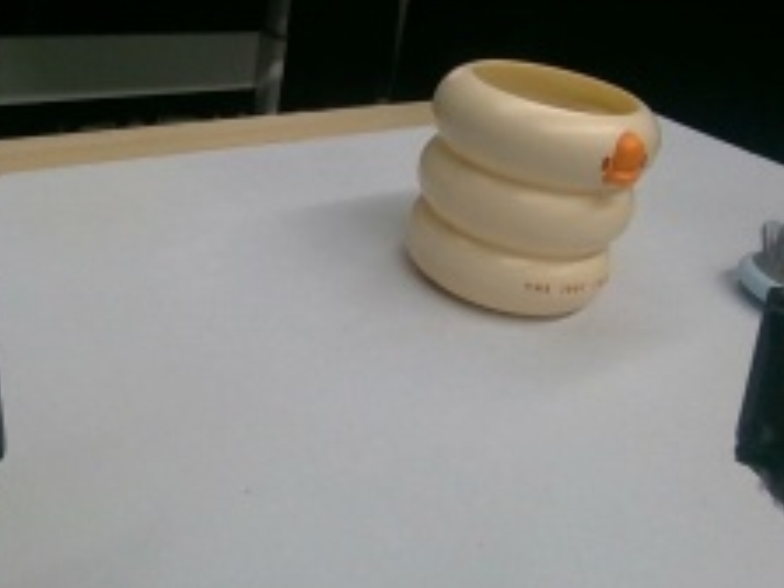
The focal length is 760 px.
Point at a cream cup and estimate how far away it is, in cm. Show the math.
Position in the image: (533, 218)
Opposite edges: (422, 179), (621, 234)
Size in pixels = sqrt((621 - 422)**2 + (234 - 179)**2) = 206 px
Actual size ~ 9.2 cm
Distance from the camera = focal length * actual size / size in pixels = 760 * 9.2 / 206 = 33.9 cm
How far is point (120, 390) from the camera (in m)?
0.276
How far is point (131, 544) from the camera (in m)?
0.219
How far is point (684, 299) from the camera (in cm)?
40.4
